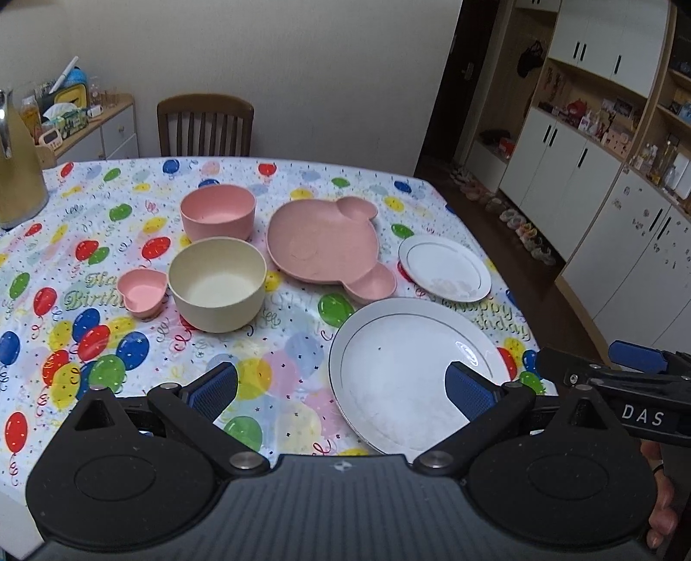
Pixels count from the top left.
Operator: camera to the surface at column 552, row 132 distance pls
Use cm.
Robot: 175.1 centimetres from the camera.
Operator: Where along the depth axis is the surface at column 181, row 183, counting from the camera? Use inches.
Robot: Estimated at 21.4 inches.
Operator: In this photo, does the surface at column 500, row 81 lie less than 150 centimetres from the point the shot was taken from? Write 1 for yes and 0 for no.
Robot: 0
